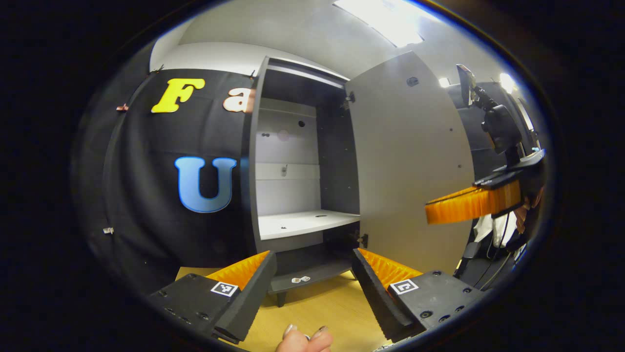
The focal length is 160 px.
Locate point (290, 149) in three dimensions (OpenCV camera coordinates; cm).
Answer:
(-9.2, -14.8, 70.5)

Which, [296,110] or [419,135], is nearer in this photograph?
[419,135]

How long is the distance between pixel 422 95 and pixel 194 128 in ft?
3.18

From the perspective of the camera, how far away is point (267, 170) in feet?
2.07

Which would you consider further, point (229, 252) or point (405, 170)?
point (229, 252)

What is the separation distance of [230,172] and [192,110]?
0.48m

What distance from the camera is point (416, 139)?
0.33 meters

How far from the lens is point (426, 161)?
307 millimetres

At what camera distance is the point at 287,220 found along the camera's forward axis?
511mm

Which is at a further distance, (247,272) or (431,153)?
(431,153)

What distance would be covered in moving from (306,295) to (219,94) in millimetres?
1217

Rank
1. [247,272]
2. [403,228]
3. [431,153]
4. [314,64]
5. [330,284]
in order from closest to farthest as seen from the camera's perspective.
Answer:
[247,272] < [431,153] < [403,228] < [330,284] < [314,64]

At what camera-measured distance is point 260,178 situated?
612 mm

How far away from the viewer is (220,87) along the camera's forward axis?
68.9cm

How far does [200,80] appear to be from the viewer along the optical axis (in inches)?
23.72

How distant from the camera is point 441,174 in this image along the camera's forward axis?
0.27m

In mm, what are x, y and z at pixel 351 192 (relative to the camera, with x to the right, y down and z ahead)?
(153, 60, 565)

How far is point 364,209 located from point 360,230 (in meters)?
0.09

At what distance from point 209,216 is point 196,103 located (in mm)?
711

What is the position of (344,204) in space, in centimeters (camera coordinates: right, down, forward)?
(13.4, 11.9, 60.1)

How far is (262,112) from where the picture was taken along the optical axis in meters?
0.65

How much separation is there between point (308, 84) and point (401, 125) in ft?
1.35

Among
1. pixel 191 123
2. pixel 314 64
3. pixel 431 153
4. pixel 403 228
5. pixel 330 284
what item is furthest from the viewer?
pixel 314 64
